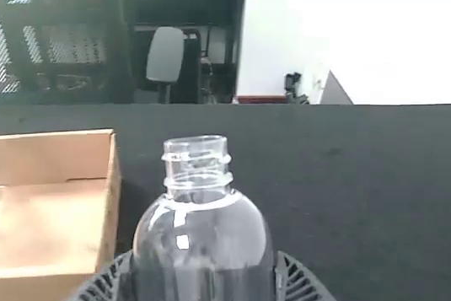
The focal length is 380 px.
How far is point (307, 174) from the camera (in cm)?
33.8
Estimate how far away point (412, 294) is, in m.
0.253
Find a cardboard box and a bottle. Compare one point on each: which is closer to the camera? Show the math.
Cardboard box: pixel (49, 236), depth ≈ 29.9 cm
Bottle: pixel (203, 251), depth ≈ 10.4 cm
Compare the depths: 10.4 < 29.9
Answer: bottle
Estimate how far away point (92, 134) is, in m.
0.318
